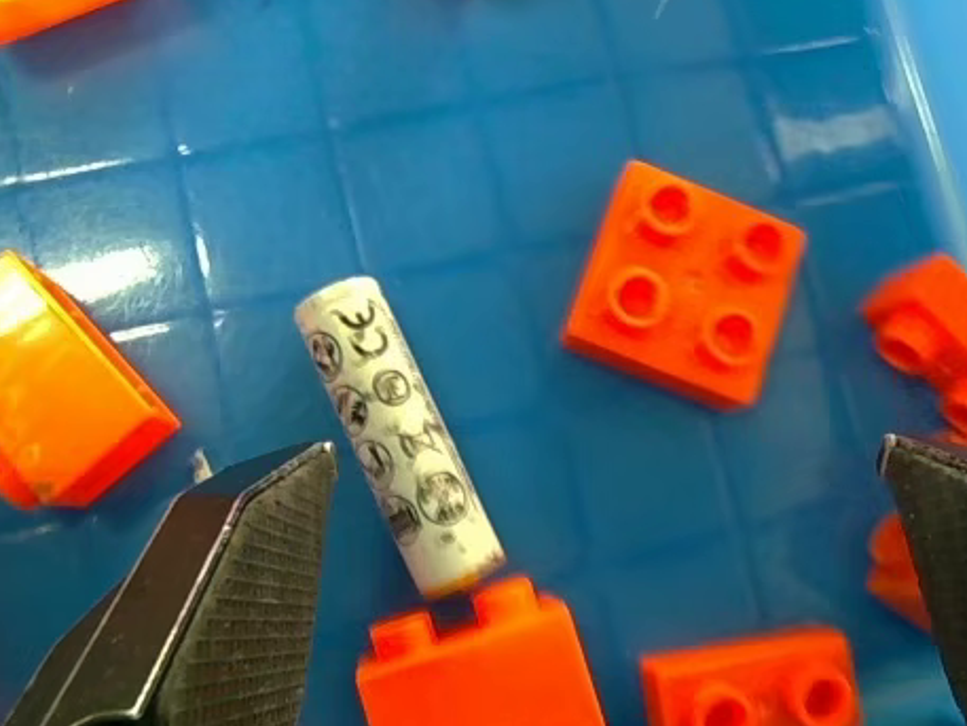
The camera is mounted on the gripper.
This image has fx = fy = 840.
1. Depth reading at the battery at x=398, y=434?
5.0 inches.
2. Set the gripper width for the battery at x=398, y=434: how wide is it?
0.5 inches.
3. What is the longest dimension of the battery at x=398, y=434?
2.0 inches.
